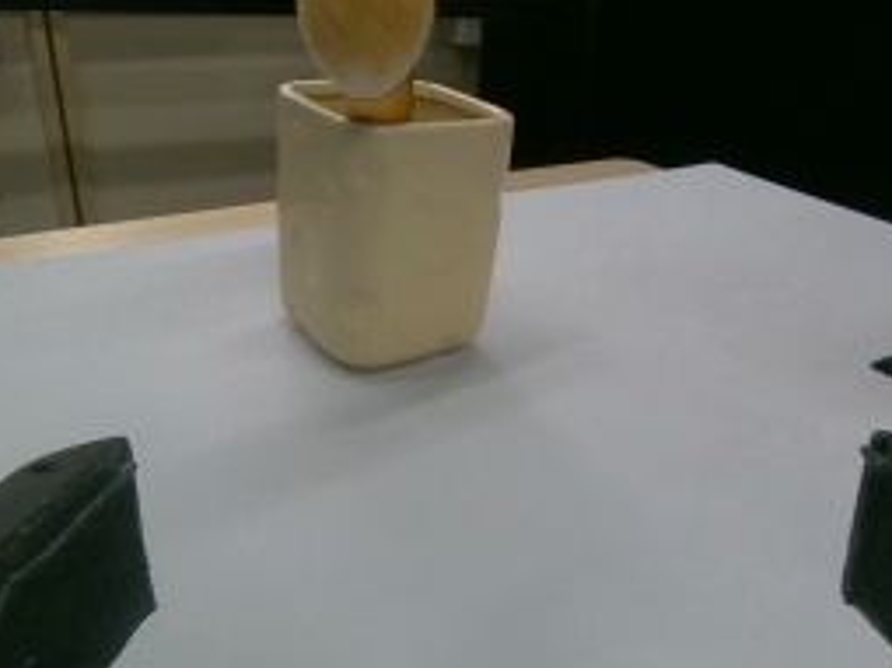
Which of these two is further from the camera: the wooden spoon at (365,40), the cream cup at (393,222)?
Answer:
Of the two, the wooden spoon at (365,40) and the cream cup at (393,222), the farther is the cream cup.
Does the cream cup at (393,222) fit in 6 inches of space side to side? Reply YES or NO.
Answer:
YES
I'm wondering how far the wooden spoon at (365,40) is from the cream cup at (393,222). (in inches) Round it.
Answer:
As the crow flies, the cream cup at (393,222) to the wooden spoon at (365,40) is 3 inches.
